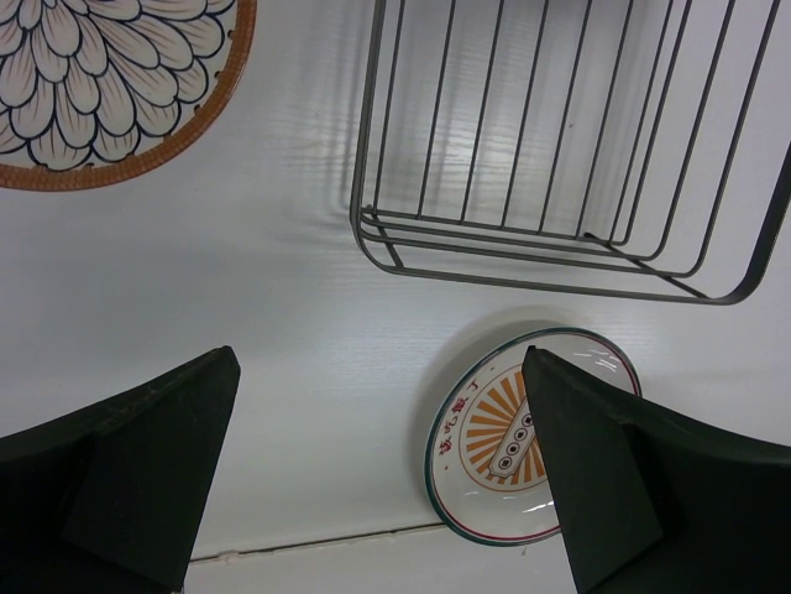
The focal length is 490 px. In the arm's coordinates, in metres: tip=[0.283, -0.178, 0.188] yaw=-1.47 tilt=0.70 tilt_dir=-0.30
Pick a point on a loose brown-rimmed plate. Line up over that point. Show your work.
Loose brown-rimmed plate: pixel (99, 88)
Where the gripper would land: (301, 264)
Offset right in the picture ≈ -0.102 m
Offset up in the picture ≈ 0.103 m
Picture right, in the arm's axes = (cos(yaw), sin(yaw)) = (cos(-1.47), sin(-1.47)) = (0.101, -0.995)
Picture up, in the arm's axes = (-sin(yaw), cos(yaw)) = (0.995, 0.101)
Move = offset right · picture right + offset up · picture up = -0.102 · (0.101, -0.995) + 0.103 · (0.995, 0.101) = (0.092, 0.112) m
Target = tip + move = (0.283, -0.178) + (0.092, 0.112) = (0.375, -0.066) m
Length of the move = √(0.092² + 0.112²) = 0.145 m
Lined up to begin with (within 0.02 m)? 0.145 ≥ 0.02, so no
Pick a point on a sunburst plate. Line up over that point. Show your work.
Sunburst plate: pixel (496, 446)
Where the gripper would land: (301, 264)
Offset right in the picture ≈ 0.150 m
Offset up in the picture ≈ -0.162 m
Picture right, in the arm's axes = (cos(yaw), sin(yaw)) = (cos(-1.47), sin(-1.47)) = (0.101, -0.995)
Picture up, in the arm's axes = (-sin(yaw), cos(yaw)) = (0.995, 0.101)
Move = offset right · picture right + offset up · picture up = 0.150 · (0.101, -0.995) + (-0.162) · (0.995, 0.101) = (-0.146, -0.166) m
Target = tip + move = (0.283, -0.178) + (-0.146, -0.166) = (0.137, -0.344) m
Length of the move = √((-0.146)² + (-0.166)²) = 0.221 m
Lined up to begin with (within 0.02 m)? 0.221 ≥ 0.02, so no
